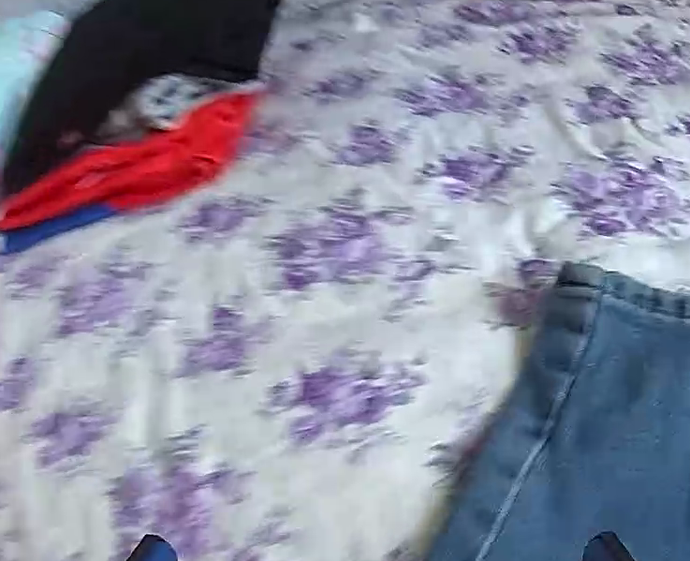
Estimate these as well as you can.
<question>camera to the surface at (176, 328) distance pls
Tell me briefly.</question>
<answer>300 mm or so.</answer>
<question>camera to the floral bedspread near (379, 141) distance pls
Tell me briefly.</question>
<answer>354 mm or so.</answer>
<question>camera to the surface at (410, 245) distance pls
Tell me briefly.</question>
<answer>289 mm or so.</answer>
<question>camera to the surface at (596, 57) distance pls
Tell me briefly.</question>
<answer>364 mm or so.</answer>
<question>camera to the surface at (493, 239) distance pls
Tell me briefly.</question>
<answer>278 mm or so.</answer>
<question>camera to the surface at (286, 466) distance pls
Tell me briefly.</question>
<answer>226 mm or so.</answer>
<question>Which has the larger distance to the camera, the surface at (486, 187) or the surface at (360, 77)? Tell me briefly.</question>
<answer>The surface at (360, 77).</answer>
